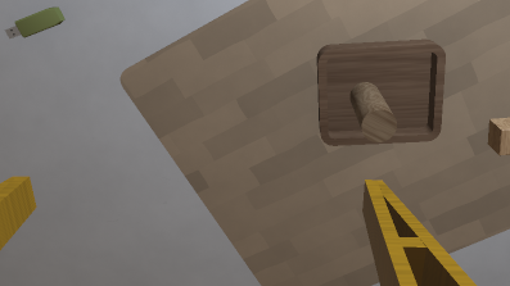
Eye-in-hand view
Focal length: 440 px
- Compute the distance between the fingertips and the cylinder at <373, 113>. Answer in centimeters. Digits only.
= 22.1
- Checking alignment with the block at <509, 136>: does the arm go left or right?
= right
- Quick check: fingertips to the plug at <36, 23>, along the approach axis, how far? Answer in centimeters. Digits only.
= 25.8
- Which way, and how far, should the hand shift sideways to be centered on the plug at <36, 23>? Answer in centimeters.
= left: 18.4
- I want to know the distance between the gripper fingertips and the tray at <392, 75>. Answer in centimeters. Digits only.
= 29.0
